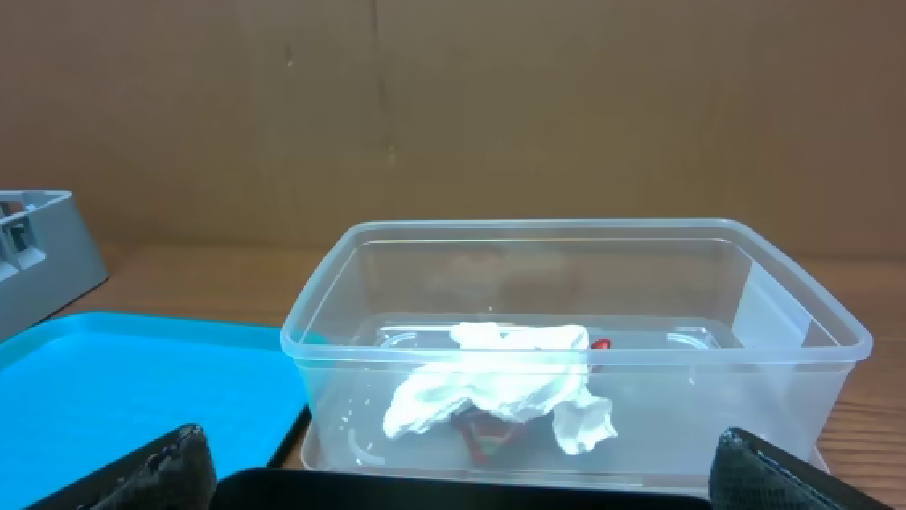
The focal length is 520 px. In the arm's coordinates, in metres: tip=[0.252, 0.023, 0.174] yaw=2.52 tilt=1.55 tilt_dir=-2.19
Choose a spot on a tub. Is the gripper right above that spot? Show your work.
Tub: at (575, 232)
Spot straight below the gripper: below the image
Error right in the image: about 0.090 m
Error up in the image: about 0.326 m
Image right, in the arm's axes = (cos(yaw), sin(yaw)) = (cos(2.52), sin(2.52)) = (-0.813, 0.582)
Image up, in the arm's axes = (-sin(yaw), cos(yaw)) = (-0.582, -0.813)
Move = error right * image right + error up * image up = 0.090 * (-0.813, 0.582) + 0.326 * (-0.582, -0.813) = (-0.263, -0.213) m
New position = tip + move = (0.252, 0.023) + (-0.263, -0.213) = (-0.011, -0.190) m
Distance to move = sqrt((-0.263)^2 + (-0.213)^2) = 0.338 m
Lined up (within 0.02 m)? 0.338 >= 0.02, so no
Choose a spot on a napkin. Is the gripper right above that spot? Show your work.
Napkin: at (502, 385)
Spot straight below the gripper: below the image
Error right in the image: about 0.020 m
Error up in the image: about 0.154 m
Image right, in the arm's axes = (cos(yaw), sin(yaw)) = (cos(2.52), sin(2.52)) = (-0.813, 0.582)
Image up, in the arm's axes = (-sin(yaw), cos(yaw)) = (-0.582, -0.813)
Move = error right * image right + error up * image up = 0.020 * (-0.813, 0.582) + 0.154 * (-0.582, -0.813) = (-0.106, -0.114) m
New position = tip + move = (0.252, 0.023) + (-0.106, -0.114) = (0.146, -0.091) m
Distance to move = sqrt((-0.106)^2 + (-0.114)^2) = 0.156 m
Lined up (within 0.02 m)? 0.156 >= 0.02, so no
